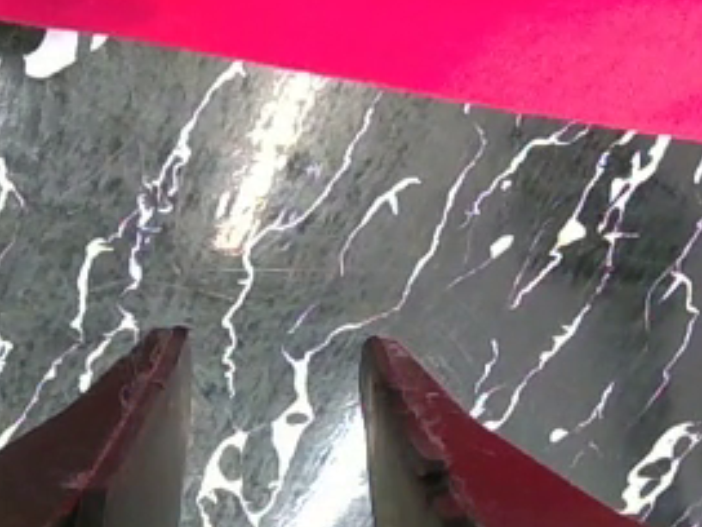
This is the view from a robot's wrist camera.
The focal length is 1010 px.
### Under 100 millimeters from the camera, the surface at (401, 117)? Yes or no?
no

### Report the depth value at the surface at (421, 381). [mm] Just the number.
121

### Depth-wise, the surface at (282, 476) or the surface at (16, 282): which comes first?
surface at (16, 282)

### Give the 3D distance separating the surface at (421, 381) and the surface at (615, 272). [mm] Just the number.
165

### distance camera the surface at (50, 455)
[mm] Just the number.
93

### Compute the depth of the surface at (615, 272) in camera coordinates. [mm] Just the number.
273

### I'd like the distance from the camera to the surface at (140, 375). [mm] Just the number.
120

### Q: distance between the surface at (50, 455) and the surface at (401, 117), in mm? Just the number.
129

